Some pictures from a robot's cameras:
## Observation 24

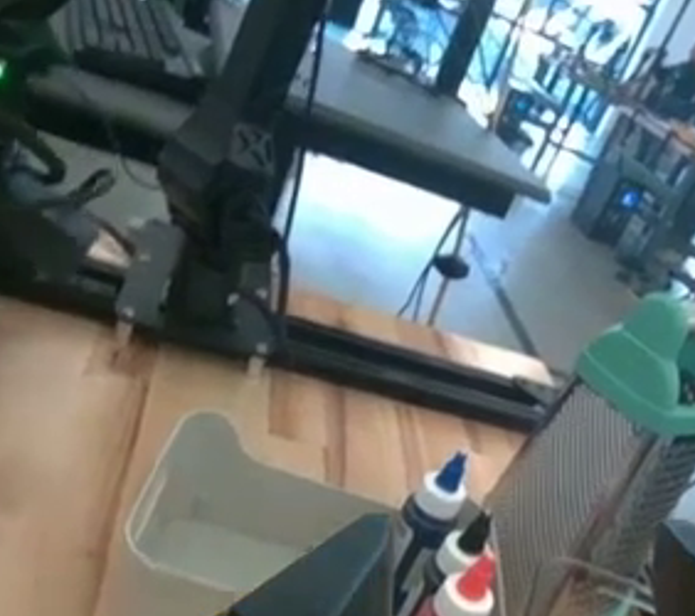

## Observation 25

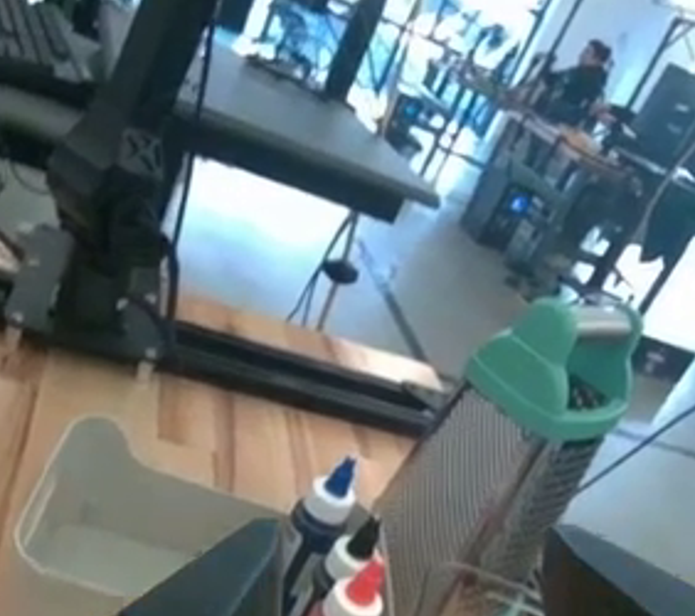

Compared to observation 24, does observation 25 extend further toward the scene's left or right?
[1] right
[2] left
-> [1]
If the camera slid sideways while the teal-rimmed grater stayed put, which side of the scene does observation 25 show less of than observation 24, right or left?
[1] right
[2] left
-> [2]
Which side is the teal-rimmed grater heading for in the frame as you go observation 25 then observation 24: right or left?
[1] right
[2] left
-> [1]
